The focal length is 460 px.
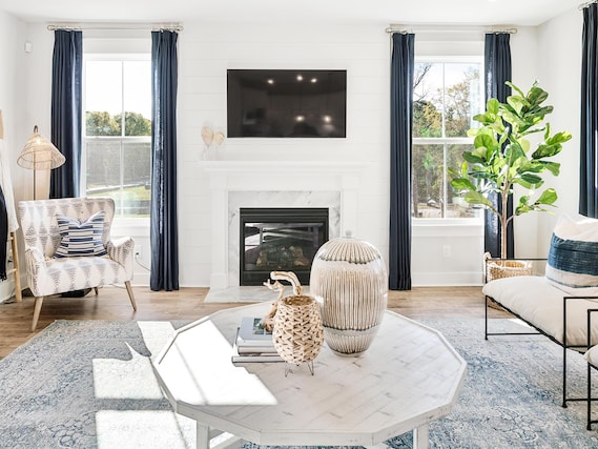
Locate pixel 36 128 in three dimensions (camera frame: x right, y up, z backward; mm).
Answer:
(-2383, 867, -4179)

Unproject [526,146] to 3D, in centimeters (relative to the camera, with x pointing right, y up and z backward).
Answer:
(199, 68, -409)

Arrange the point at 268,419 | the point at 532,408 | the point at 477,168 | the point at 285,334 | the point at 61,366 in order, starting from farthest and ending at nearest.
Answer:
the point at 477,168, the point at 61,366, the point at 532,408, the point at 285,334, the point at 268,419

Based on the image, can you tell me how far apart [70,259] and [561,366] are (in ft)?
11.6

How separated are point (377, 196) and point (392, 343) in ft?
10.1

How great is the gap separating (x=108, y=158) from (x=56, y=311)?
1.71 metres

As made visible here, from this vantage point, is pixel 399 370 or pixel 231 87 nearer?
pixel 399 370

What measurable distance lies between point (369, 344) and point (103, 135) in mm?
4084

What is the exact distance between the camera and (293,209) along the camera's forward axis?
467 centimetres

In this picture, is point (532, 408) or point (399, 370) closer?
point (399, 370)

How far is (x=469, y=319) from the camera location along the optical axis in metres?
3.69

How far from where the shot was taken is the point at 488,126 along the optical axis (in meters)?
4.16

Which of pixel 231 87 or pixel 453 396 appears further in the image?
pixel 231 87

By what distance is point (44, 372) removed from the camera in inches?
103

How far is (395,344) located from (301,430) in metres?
0.72

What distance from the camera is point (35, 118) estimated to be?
4.61 metres

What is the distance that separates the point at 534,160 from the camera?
13.1 ft

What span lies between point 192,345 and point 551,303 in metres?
1.86

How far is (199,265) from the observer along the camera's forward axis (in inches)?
188

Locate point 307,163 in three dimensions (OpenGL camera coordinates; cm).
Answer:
(8, 59, -447)

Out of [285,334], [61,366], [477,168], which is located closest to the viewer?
[285,334]

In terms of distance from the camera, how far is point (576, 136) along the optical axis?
4233 millimetres

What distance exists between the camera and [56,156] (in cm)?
420
